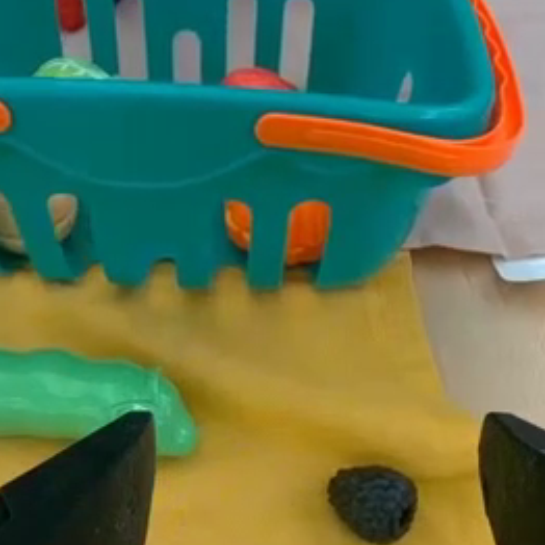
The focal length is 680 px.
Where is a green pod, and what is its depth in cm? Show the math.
Position in the image: (42, 392)
Opposite edges: (52, 437), (59, 350)
Size in the image = sqrt((59 - 52)**2 + (437 - 350)**2) = 87 px
True size ~ 2.9 cm
Depth = focal length * true size / size in the image = 680 * 2.9 / 87 = 22.7 cm
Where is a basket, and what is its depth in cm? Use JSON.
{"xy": [163, 150], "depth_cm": 18.7}
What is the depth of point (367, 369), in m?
0.246
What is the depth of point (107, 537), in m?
0.081
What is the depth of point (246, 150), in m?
0.188
